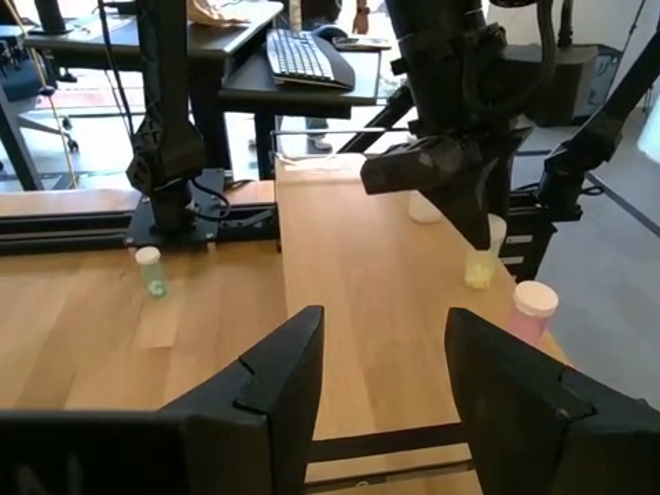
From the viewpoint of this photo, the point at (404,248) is 16 inches away.
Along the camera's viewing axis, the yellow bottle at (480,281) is 15 inches out.
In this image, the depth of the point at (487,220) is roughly 12 inches.
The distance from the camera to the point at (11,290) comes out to 23 inches.
